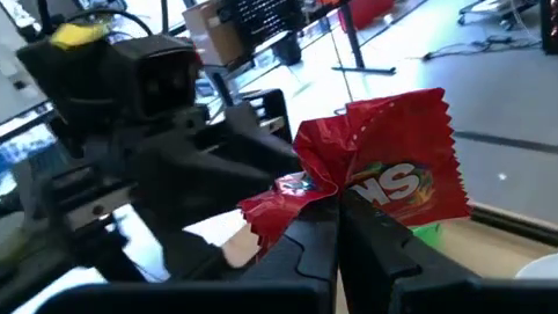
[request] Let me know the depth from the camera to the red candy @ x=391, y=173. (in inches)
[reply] It's about 4.5 inches away.
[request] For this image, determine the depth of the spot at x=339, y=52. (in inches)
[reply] Roughly 149.9 inches.
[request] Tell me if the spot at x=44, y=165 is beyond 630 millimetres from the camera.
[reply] Yes.
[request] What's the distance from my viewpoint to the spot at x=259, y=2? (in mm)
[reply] Depth: 2205 millimetres.
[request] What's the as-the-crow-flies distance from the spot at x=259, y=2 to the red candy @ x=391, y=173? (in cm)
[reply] Best guess: 228.9 centimetres.
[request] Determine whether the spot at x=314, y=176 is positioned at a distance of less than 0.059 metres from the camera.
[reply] No.
